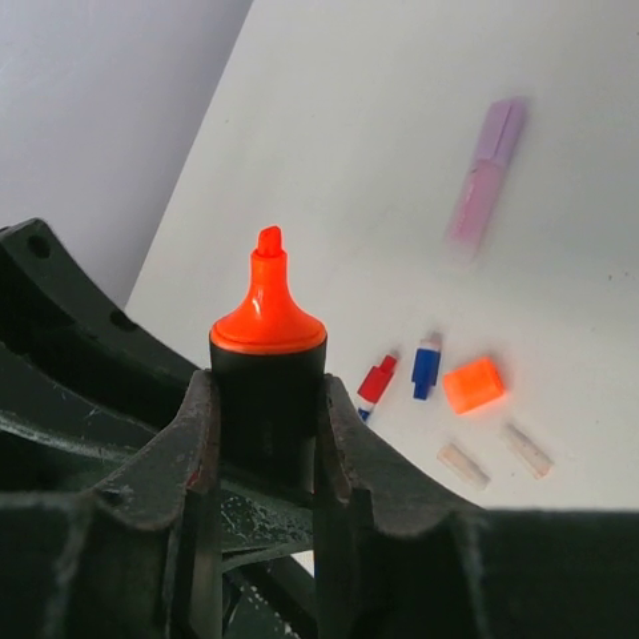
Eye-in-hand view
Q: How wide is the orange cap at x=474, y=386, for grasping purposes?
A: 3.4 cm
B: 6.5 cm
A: A
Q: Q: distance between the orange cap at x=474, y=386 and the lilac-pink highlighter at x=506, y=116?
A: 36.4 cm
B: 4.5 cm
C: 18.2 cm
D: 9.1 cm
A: C
